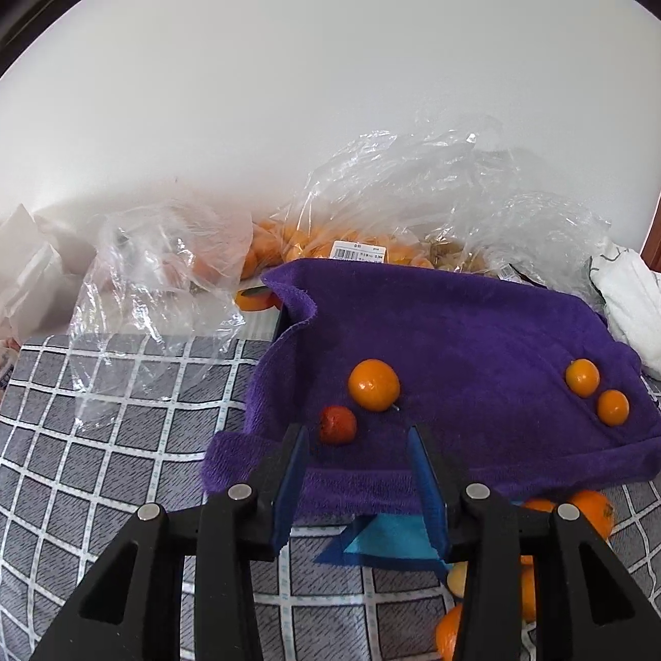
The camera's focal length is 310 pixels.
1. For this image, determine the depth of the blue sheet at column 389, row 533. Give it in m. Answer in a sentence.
The blue sheet at column 389, row 533 appears at a camera distance of 0.147 m.
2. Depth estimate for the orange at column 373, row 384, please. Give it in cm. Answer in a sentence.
The depth of the orange at column 373, row 384 is 18.8 cm.
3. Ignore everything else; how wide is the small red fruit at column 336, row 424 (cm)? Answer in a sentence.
Side to side, the width of the small red fruit at column 336, row 424 is about 2.1 cm.
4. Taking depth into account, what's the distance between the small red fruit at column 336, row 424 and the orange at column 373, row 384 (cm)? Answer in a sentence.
Between the small red fruit at column 336, row 424 and the orange at column 373, row 384, the distance is 3.4 cm.
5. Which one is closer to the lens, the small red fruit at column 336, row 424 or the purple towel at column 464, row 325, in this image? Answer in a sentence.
Out of the small red fruit at column 336, row 424 and the purple towel at column 464, row 325, closest to the camera is the small red fruit.
